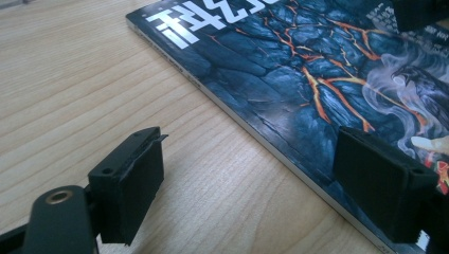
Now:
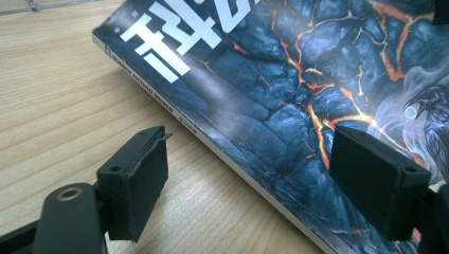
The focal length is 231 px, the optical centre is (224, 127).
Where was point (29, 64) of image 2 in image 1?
[22, 54]
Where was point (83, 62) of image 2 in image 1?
[73, 48]
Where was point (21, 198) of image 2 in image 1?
[21, 177]
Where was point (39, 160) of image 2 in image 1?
[36, 142]
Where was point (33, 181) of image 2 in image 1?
[31, 162]
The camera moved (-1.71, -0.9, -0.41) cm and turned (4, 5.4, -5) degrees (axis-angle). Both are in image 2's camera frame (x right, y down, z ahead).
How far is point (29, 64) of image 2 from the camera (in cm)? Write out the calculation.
Same point in image 1: (22, 54)
Lens distortion: small
Without the rotation = (22, 54) rotated by (-4, -5.4, 5) degrees = (-7, 46)
Shift in x = -7 - 29 = -36 px
Pixels from centre = -7 - 224 = -231 px
Depth = (focal length · move right - pixels from centre · move ahead) / shift = (231 · (-1.71) - (-231) · (-0.41)) / (-36) = (-395.01 - 94.71) / (-36) = -489.72 / (-36) = 13.6 cm
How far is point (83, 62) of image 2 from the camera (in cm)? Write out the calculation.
Same point in image 1: (73, 48)
Lens distortion: small
Without the rotation = (73, 48) rotated by (-4, -5.4, 5) degrees = (51, 47)
Shift in x = 51 - 83 = -32 px
Pixels from centre = 51 - 224 = -173 px
Depth = (focal length · move right - pixels from centre · move ahead) / shift = (231 · (-1.71) - (-173) · (-0.41)) / (-32) = (-395.01 - 70.93) / (-32) = -465.94 / (-32) = 14.6 cm
